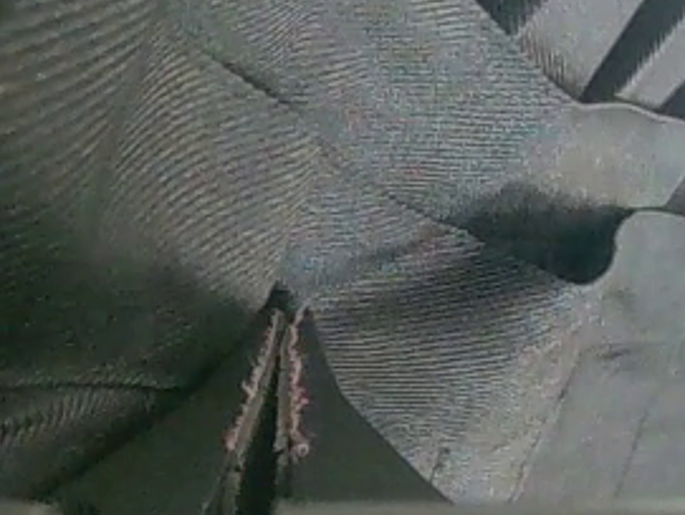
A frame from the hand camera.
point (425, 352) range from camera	17.5 cm
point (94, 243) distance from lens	9.2 cm
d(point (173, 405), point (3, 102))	5.2 cm
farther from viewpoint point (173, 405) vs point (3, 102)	point (173, 405)
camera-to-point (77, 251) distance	9.0 cm
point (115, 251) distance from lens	9.5 cm
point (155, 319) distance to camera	10.8 cm
